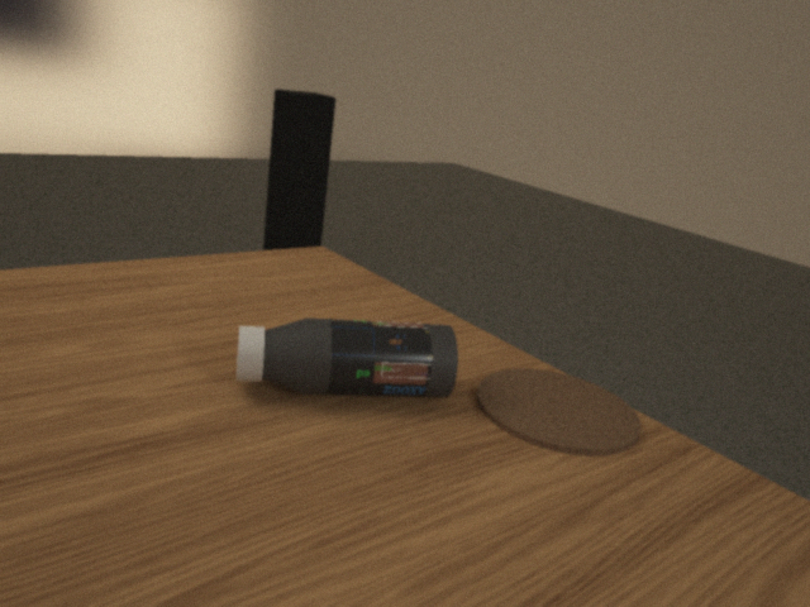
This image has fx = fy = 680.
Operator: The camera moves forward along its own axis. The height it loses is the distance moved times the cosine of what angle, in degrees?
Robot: about 70 deg
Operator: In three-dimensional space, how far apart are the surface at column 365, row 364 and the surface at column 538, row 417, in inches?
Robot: about 4.1 in
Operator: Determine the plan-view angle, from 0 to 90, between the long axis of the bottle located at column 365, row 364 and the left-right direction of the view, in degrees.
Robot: about 12 deg
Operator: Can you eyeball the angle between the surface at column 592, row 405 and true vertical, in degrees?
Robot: about 90 deg
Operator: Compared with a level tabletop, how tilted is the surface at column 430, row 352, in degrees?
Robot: about 52 deg
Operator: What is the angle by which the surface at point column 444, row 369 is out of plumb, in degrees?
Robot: about 12 deg
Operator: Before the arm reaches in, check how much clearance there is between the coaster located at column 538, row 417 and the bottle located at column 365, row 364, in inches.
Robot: about 0.8 in
